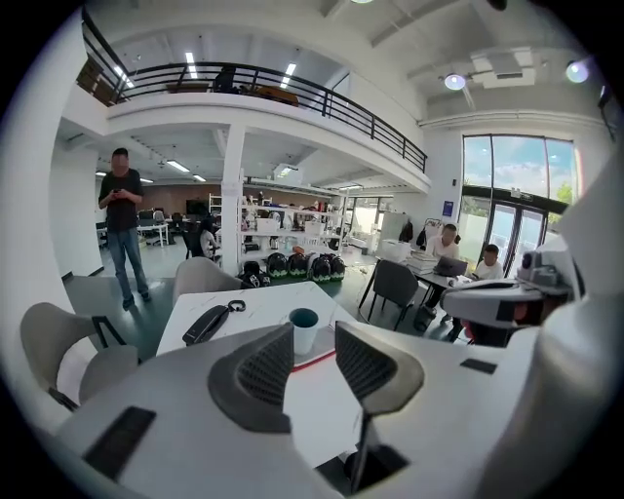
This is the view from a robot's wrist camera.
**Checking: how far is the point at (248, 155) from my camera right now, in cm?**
It's roughly 328.7 cm from the lens.

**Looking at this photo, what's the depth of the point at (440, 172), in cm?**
I'd say 335.8 cm.

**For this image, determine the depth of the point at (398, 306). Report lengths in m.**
About 1.894 m from the camera.

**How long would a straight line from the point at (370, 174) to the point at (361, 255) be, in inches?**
~103.0 in

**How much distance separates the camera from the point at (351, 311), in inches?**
Maybe 70.9 in.

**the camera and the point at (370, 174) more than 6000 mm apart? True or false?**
false

